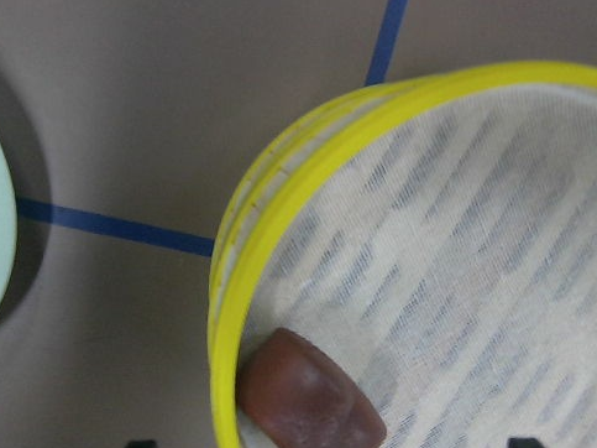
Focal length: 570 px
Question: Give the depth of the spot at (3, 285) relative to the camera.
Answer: 304 millimeters.

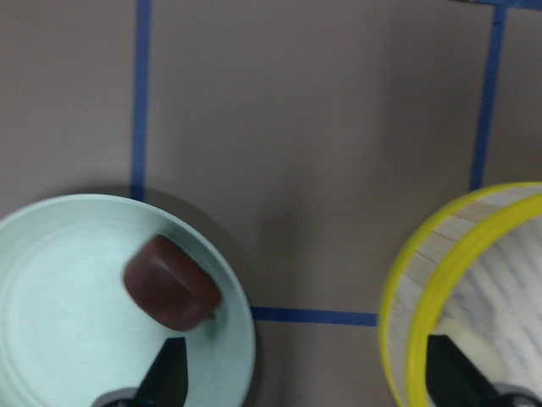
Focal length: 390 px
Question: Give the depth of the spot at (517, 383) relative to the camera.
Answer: 263 millimeters.

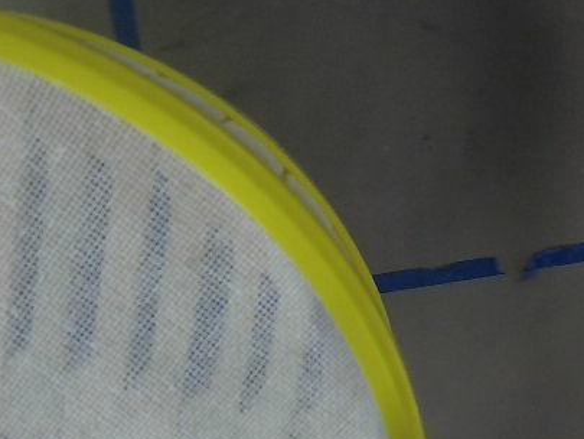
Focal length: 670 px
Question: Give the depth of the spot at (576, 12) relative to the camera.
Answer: 295 millimeters.

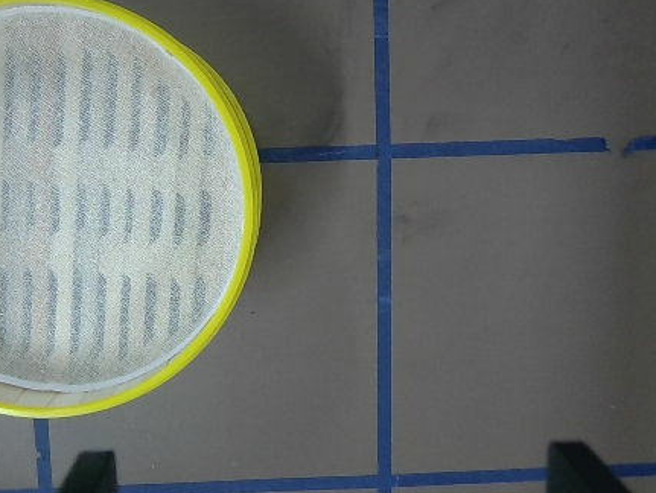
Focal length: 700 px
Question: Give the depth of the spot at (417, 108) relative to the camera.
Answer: 477 millimeters.

